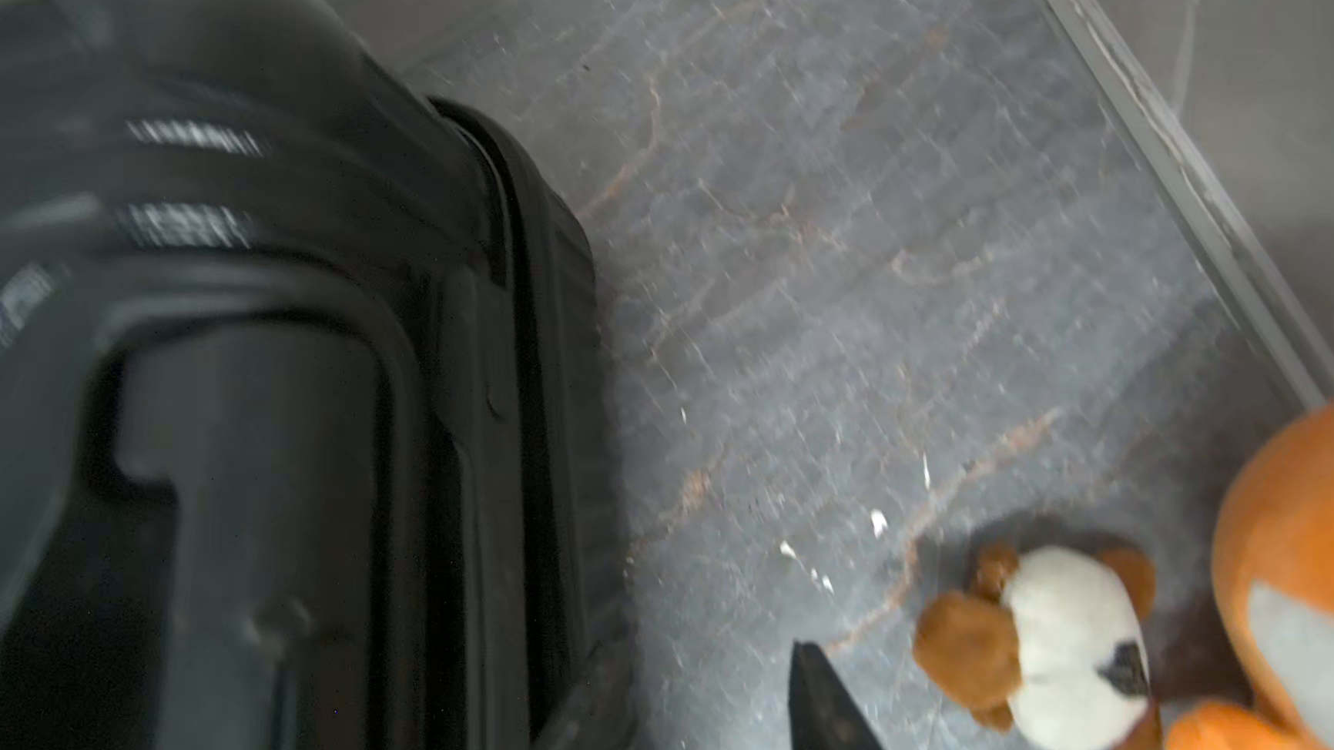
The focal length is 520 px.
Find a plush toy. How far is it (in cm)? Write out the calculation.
Pixel: (1029, 649)
Endpoints: (913, 650), (1145, 656)
Apparent span = sqrt((1145 - 913)^2 + (656 - 650)^2) = 232 px
Physical span ≈ 8.8 cm
Depth = focal length * physical span / apparent span = 520 * 8.8 / 232 = 19.7 cm
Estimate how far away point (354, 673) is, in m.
0.11
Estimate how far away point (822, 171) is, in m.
0.29
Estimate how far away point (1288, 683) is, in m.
0.17
